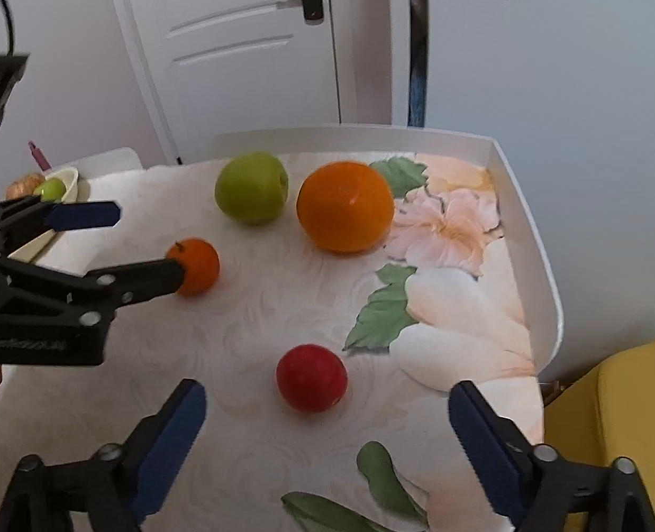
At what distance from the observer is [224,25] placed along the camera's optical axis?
2.829 feet

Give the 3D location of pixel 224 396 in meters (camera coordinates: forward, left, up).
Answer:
(0.151, 0.053, -0.066)

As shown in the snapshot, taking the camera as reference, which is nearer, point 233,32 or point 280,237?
point 280,237

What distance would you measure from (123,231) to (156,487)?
10.32 inches

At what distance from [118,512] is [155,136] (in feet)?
4.972

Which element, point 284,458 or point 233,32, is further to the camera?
point 233,32

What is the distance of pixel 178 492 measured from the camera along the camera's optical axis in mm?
116

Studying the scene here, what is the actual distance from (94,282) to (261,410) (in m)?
0.098

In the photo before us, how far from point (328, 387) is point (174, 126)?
141.7 centimetres

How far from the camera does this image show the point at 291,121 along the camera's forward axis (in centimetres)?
114.3

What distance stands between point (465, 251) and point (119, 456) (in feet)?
0.694

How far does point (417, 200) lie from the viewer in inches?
9.64

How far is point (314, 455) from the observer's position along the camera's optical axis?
0.423 ft

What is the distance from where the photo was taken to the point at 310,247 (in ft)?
0.717

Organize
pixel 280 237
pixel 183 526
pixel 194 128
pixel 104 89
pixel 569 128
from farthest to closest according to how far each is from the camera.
pixel 194 128
pixel 104 89
pixel 569 128
pixel 280 237
pixel 183 526

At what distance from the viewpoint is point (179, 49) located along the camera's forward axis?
3.057 ft

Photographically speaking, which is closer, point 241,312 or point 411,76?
point 241,312

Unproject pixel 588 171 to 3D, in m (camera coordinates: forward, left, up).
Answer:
(0.301, -0.328, 0.129)

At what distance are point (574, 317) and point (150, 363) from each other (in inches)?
27.55

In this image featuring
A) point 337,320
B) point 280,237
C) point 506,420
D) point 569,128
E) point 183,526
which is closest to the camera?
point 506,420

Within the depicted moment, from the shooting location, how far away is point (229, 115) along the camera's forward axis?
1.149 m

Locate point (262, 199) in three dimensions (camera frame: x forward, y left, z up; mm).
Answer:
(215, 44, 46)

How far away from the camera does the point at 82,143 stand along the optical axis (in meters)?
0.831
